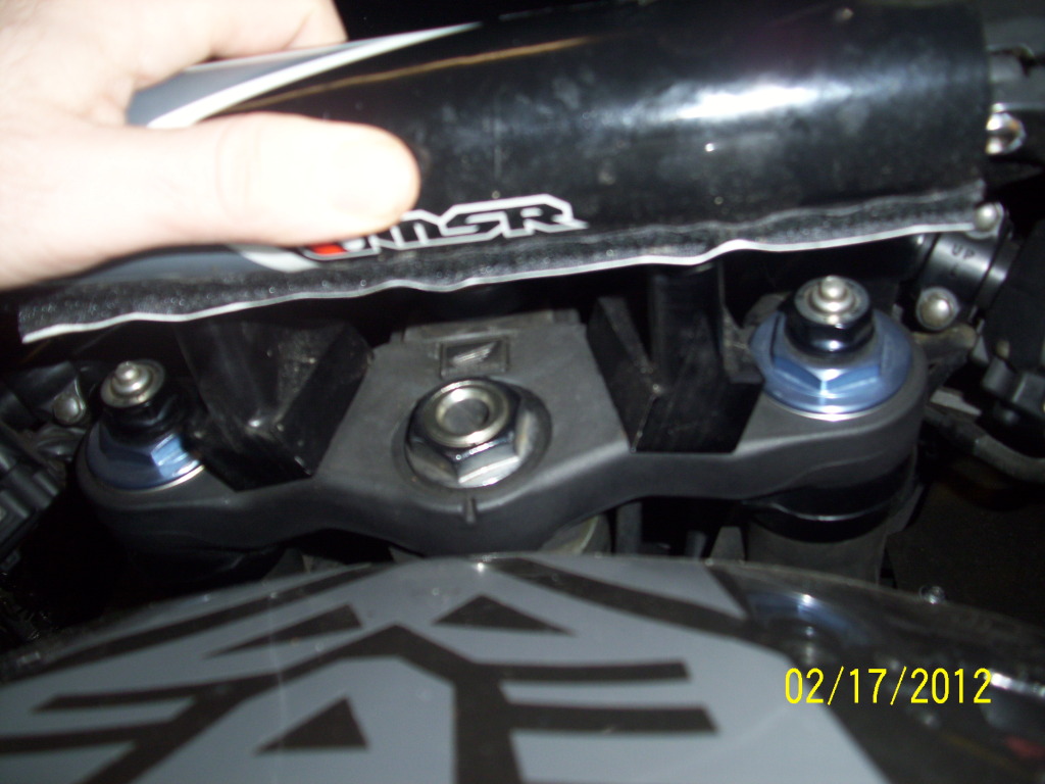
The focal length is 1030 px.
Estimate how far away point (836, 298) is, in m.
0.282
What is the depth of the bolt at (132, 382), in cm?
30.8
